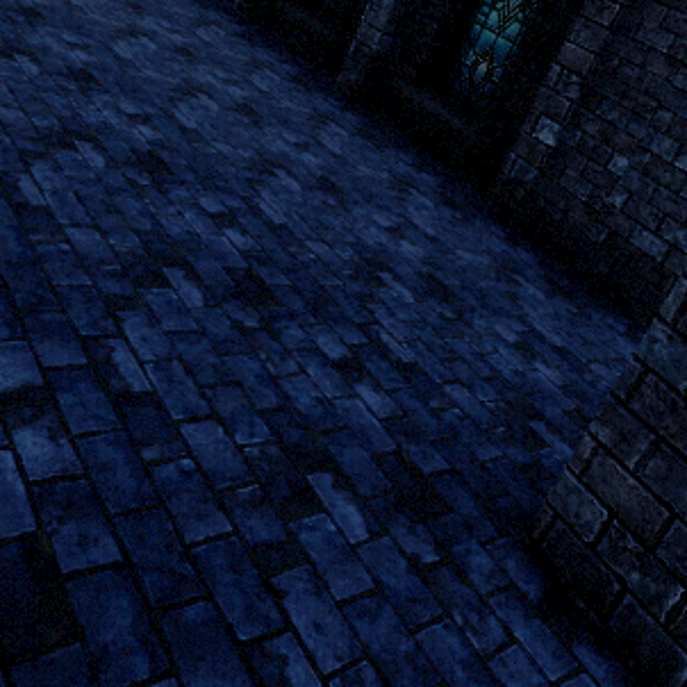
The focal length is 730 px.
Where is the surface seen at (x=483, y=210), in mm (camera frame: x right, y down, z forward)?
(1418, -1358, 7111)

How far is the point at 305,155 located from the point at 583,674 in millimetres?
4781

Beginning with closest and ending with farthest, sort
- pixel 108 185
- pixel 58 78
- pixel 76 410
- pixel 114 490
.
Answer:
pixel 114 490 < pixel 76 410 < pixel 108 185 < pixel 58 78

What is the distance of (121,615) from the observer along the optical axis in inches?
92.5

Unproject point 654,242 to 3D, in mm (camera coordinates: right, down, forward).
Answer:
(2688, -873, 5928)

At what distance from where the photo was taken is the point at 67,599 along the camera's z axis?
2.33 meters

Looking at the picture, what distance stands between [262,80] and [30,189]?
4.49 m

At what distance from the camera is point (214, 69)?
762 centimetres

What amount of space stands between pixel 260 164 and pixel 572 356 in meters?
2.82

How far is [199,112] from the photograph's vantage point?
6.26 metres

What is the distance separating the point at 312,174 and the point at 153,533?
4016mm

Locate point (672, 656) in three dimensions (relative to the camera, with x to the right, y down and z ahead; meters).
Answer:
(1.20, 1.11, 2.71)

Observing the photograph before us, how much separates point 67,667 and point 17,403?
1.02m

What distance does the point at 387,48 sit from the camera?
28.0ft

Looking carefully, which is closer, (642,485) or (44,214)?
(642,485)

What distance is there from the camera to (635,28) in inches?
231

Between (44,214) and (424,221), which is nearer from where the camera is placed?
(44,214)

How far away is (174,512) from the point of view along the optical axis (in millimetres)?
2704

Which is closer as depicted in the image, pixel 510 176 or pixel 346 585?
pixel 346 585

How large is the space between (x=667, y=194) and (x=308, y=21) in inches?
232

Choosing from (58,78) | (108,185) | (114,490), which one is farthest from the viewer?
(58,78)

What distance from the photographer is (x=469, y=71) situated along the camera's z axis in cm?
794

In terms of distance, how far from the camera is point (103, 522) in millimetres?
2580
